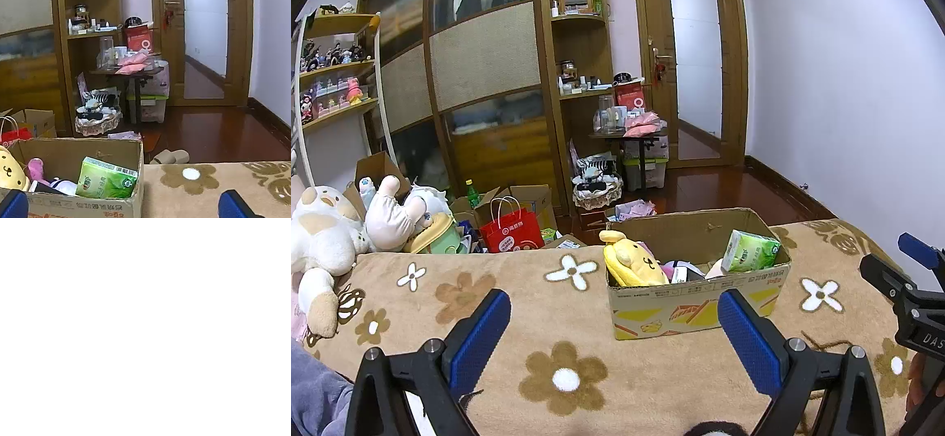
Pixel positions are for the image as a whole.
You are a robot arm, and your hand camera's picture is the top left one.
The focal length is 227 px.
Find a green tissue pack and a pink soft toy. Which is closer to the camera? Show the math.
Green tissue pack: at (106, 182), depth ≈ 28.5 cm
Pink soft toy: at (36, 168), depth ≈ 37.7 cm
Comparison: 28.5 < 37.7
Closer: green tissue pack
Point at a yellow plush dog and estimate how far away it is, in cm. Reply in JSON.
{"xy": [3, 171], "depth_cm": 29.7}
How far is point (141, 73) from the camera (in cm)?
116.7
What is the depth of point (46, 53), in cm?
136.6
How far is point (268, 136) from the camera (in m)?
1.49
